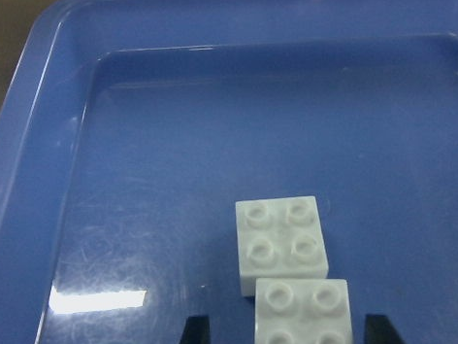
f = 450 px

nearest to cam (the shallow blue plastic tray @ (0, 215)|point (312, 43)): the shallow blue plastic tray @ (0, 215)
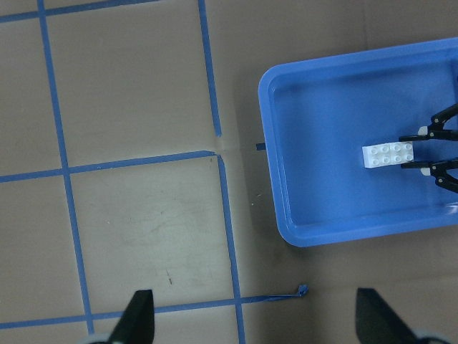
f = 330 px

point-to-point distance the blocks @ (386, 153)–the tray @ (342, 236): 137mm
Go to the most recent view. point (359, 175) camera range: 507mm
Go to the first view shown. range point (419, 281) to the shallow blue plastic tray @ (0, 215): 162mm
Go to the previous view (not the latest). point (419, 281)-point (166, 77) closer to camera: point (419, 281)
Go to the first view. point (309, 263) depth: 160mm
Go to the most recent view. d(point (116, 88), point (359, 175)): 394mm
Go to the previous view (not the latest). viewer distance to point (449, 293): 169mm
